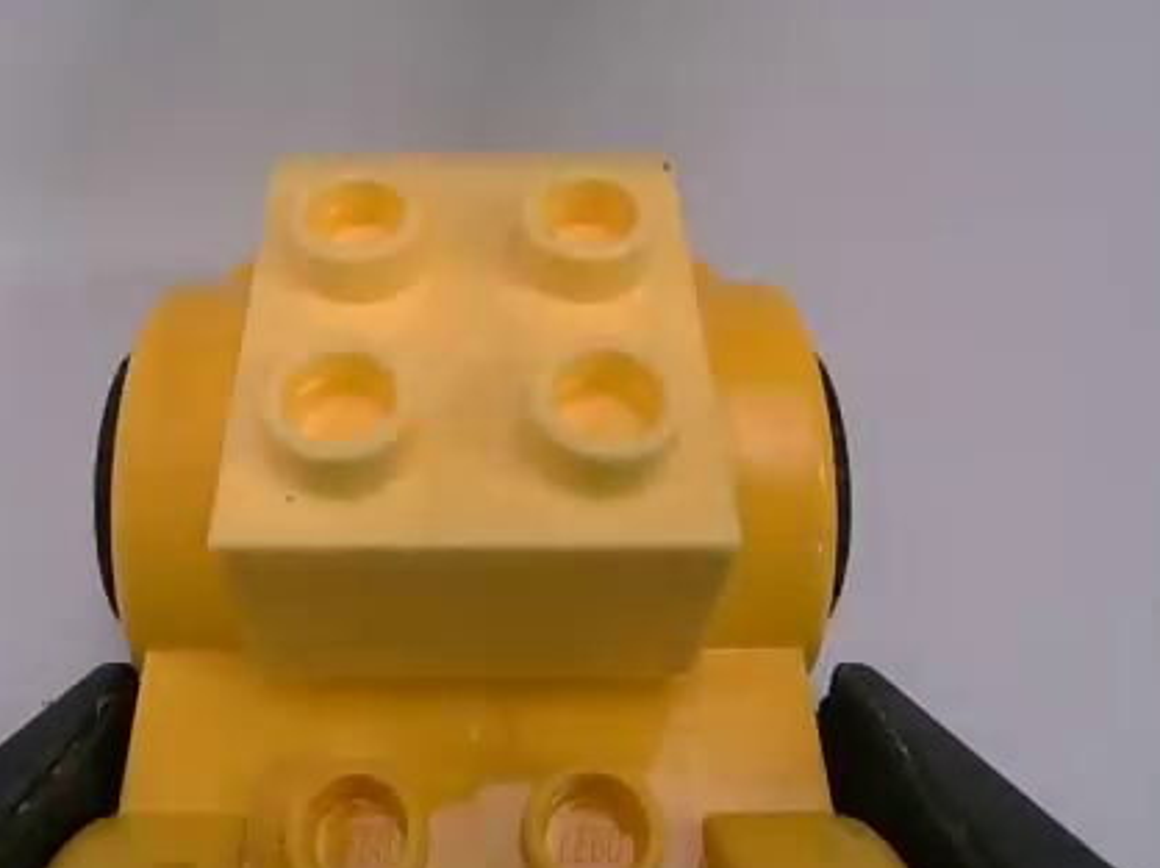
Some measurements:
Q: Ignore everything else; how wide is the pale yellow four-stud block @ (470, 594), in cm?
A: roughly 3.2 centimetres
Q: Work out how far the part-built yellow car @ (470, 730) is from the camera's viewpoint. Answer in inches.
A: Maybe 3.1 inches.
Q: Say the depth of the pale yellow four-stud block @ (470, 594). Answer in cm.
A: It's about 6.9 centimetres away.
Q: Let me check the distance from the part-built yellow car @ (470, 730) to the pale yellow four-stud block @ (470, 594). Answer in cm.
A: That's roughly 1.6 centimetres.
